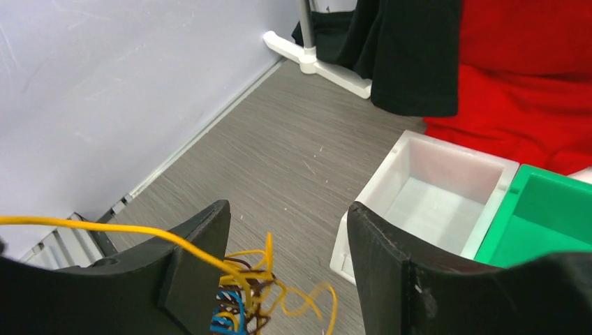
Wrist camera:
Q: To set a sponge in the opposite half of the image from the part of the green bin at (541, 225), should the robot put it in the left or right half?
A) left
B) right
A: A
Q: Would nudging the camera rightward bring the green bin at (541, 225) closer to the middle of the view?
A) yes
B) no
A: A
